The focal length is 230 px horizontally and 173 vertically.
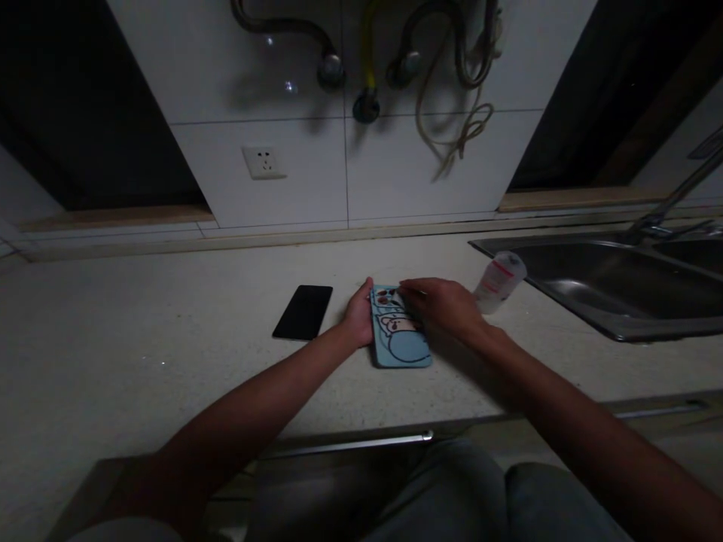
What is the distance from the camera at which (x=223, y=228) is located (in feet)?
2.068

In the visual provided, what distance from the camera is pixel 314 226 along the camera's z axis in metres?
0.672

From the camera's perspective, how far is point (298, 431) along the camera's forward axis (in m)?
0.250

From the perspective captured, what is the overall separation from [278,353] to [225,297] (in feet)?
0.707

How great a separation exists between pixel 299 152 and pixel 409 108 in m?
0.261

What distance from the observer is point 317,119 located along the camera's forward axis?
0.497 meters

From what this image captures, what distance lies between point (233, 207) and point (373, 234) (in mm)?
403

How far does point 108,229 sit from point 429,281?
896 mm

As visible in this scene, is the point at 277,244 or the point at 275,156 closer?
the point at 275,156

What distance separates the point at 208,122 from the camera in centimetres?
46.4

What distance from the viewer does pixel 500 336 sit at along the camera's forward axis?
29.2 centimetres

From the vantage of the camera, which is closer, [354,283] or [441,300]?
[441,300]

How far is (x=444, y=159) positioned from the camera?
0.598 m

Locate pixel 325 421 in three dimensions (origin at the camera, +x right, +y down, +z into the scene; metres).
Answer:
(-0.041, 0.227, 0.262)

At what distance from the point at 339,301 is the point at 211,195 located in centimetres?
48.5

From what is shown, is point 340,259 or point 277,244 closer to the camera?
point 340,259

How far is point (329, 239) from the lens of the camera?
0.698 m

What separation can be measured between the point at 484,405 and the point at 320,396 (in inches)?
7.68

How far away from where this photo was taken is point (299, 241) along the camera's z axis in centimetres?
68.1

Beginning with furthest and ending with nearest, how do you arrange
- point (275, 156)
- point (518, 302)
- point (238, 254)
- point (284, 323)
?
1. point (238, 254)
2. point (275, 156)
3. point (518, 302)
4. point (284, 323)

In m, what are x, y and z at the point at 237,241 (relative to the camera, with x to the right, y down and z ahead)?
(-0.358, -0.114, 0.649)

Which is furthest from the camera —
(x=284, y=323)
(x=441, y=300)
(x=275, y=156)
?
(x=275, y=156)

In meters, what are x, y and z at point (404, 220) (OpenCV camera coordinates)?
(0.126, -0.201, 0.716)
